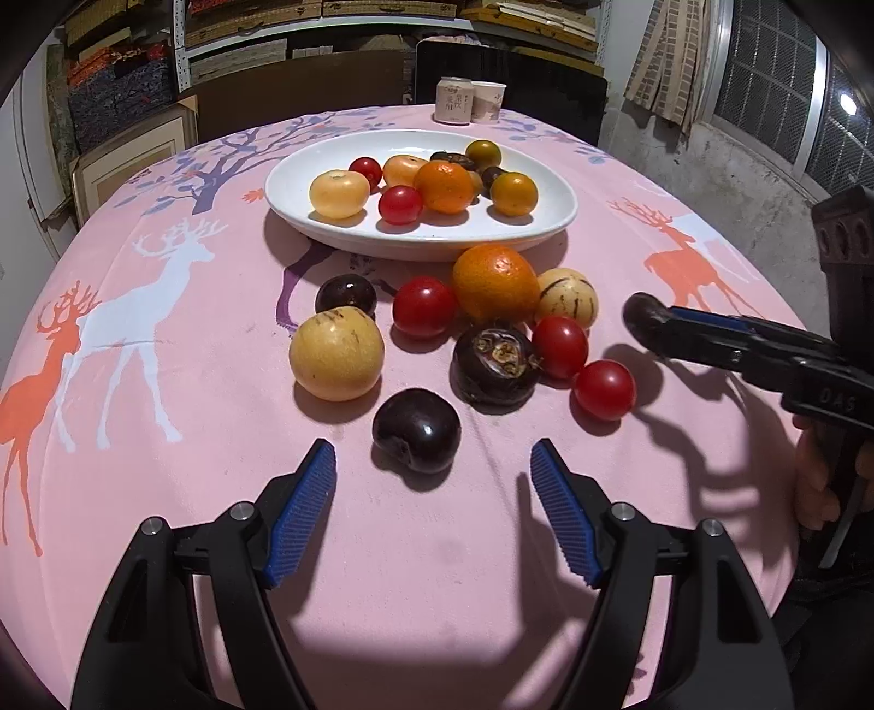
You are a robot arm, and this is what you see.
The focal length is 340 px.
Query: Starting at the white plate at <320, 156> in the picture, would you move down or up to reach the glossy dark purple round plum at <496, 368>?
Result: down
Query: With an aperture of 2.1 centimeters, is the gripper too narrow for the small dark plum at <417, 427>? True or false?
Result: true
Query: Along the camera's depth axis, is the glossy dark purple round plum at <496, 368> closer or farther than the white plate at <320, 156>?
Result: closer
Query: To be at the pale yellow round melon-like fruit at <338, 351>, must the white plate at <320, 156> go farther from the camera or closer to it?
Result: closer
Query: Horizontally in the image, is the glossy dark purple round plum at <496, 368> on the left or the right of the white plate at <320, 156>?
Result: right
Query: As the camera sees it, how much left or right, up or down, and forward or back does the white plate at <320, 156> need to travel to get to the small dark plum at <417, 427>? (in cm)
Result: 10.6 centimeters to the right, 22.5 centimeters down, 16.2 centimeters back
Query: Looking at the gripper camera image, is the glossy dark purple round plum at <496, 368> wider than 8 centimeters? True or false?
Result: false
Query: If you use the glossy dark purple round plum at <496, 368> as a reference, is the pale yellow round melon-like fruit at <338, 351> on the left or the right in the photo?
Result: left
